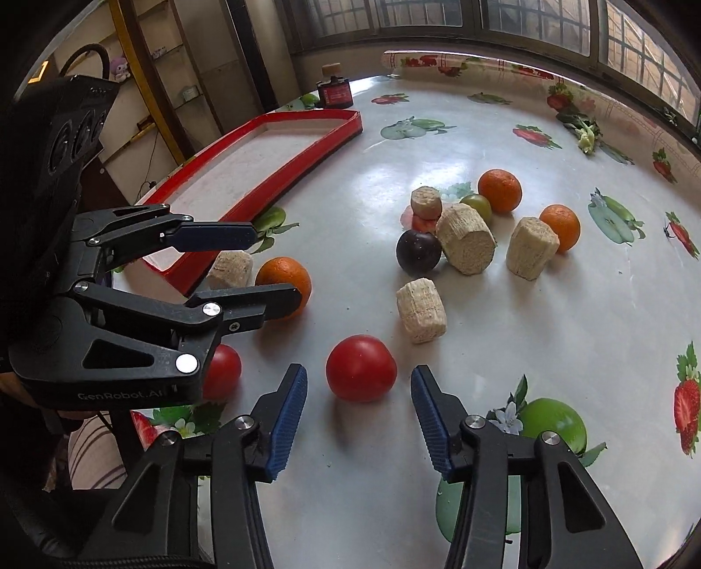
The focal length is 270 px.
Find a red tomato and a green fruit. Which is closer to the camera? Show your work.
Red tomato: at (361, 368), depth ≈ 11.3 cm
Green fruit: at (473, 200), depth ≈ 16.9 cm
Comparison: 11.3 < 16.9
Closer to the camera: red tomato
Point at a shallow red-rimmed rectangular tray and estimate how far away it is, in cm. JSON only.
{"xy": [242, 172], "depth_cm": 29.3}
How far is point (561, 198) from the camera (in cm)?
18.8
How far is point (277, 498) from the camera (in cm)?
10.6
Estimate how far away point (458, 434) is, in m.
0.073
